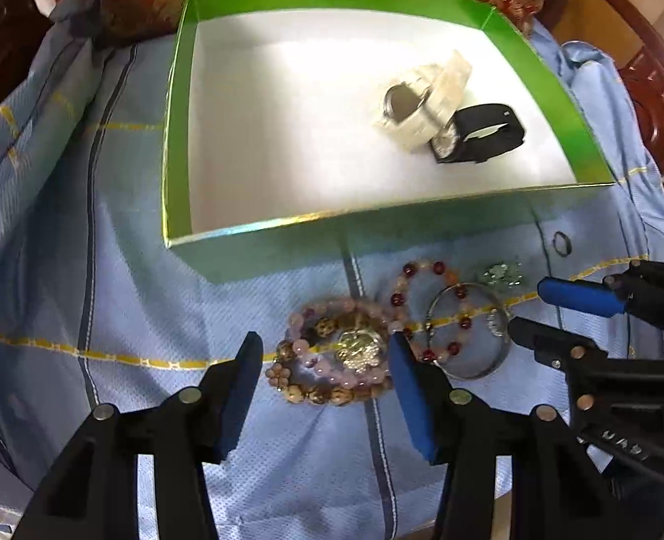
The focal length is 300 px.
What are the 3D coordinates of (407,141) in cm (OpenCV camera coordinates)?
(5.2, -8.7, 19.0)

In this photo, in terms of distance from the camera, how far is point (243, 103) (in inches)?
7.36

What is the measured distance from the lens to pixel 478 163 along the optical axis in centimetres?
20.6

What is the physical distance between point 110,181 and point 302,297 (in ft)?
0.478

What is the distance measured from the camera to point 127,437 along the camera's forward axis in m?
0.061

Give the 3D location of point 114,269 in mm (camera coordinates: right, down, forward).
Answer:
(-128, 0, 146)

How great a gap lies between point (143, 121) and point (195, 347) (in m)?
0.163

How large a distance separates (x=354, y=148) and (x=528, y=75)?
7.31 inches

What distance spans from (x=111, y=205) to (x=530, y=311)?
0.293 metres

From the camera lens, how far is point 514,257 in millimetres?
195

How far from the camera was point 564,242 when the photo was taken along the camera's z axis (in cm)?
20.9

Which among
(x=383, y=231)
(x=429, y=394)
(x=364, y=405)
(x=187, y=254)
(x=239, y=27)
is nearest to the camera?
(x=429, y=394)

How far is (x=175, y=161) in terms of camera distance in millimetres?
107

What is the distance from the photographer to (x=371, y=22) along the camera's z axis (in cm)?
19.8

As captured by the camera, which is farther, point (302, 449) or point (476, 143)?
point (476, 143)

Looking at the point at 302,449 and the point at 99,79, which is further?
the point at 99,79

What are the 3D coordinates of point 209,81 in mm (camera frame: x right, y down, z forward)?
(-93, -145, 187)

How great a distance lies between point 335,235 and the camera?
122 mm

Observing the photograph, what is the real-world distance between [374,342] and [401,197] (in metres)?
0.094

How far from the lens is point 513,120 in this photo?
16.2 centimetres

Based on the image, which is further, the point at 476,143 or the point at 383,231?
the point at 476,143

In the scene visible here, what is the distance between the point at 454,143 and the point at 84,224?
248 mm

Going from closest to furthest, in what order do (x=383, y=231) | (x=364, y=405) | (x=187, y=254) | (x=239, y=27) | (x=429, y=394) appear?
(x=429, y=394) < (x=187, y=254) < (x=383, y=231) < (x=364, y=405) < (x=239, y=27)
